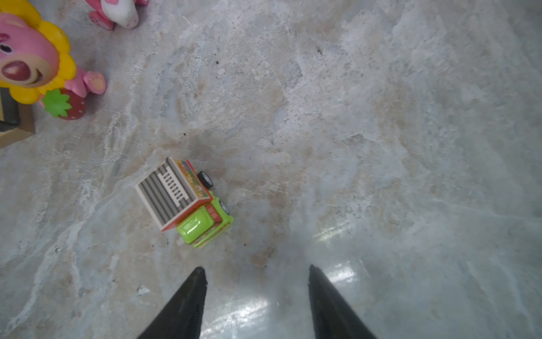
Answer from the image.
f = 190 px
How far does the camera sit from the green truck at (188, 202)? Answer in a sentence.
From where the picture was taken, the green truck at (188, 202) is about 10.6cm away.
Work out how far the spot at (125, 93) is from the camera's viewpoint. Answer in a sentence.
The depth at the spot at (125, 93) is 15.4cm.
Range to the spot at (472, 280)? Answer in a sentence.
The spot at (472, 280) sits 11.6cm from the camera.
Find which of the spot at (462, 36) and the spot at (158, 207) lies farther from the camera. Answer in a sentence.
Comparing how far the spot at (462, 36) and the spot at (158, 207) are from the camera, the farther is the spot at (462, 36).
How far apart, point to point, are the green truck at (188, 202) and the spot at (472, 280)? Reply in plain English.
Straight-line distance, the green truck at (188, 202) to the spot at (472, 280): 17.7cm.
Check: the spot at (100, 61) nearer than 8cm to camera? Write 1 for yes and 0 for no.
0
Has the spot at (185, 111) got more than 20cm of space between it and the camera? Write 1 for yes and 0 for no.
0
